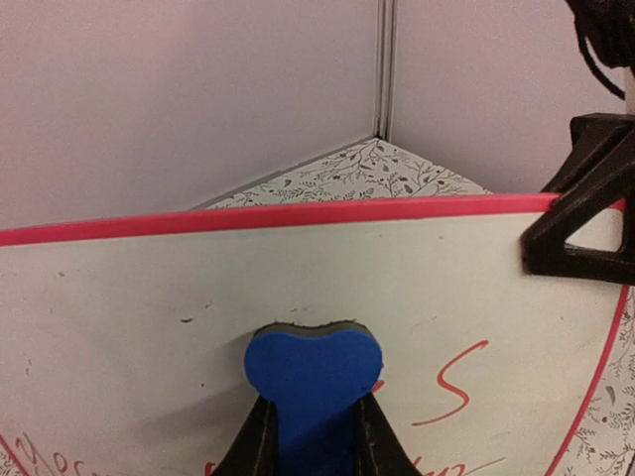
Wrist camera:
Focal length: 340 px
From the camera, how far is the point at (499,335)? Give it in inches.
4.2 in
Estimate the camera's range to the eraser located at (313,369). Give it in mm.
83 mm
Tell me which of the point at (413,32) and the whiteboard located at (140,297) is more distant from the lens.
The point at (413,32)
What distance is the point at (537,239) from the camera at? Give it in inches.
3.7 in
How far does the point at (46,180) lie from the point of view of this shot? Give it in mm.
383 mm
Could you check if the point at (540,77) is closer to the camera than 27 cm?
No
